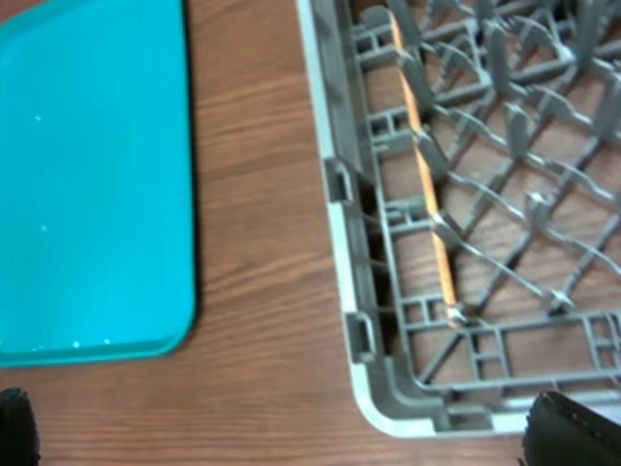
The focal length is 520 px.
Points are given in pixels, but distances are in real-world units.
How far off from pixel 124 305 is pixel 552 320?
0.364 meters

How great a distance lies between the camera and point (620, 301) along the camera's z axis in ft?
1.080

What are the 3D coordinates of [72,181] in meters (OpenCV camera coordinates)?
(-0.256, -0.055, 0.536)

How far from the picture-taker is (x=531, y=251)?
0.356 metres

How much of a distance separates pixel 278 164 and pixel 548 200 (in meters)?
0.212

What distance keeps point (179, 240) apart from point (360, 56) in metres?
0.225

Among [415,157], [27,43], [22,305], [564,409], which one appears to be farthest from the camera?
[27,43]

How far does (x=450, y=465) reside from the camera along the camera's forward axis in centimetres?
35.8

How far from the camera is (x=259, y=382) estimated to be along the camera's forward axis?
0.420 metres

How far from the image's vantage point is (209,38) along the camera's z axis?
1.621 ft

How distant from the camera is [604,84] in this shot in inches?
13.95

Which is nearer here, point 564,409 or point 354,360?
point 564,409

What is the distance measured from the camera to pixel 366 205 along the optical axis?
391 mm

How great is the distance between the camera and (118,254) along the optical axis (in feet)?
1.627

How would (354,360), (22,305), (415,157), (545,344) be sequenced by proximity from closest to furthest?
(354,360) → (545,344) → (415,157) → (22,305)

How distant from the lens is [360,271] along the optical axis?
31.6 centimetres

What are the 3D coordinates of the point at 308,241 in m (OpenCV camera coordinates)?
(-0.003, 0.007, 0.423)

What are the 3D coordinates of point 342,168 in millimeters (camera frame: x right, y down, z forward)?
(20, -41, 329)

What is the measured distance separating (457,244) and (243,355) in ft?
0.642

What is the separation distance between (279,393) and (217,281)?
11.0 centimetres

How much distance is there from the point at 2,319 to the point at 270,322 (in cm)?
33.2

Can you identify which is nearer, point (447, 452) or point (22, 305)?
point (447, 452)

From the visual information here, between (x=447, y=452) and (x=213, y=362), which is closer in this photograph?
(x=447, y=452)
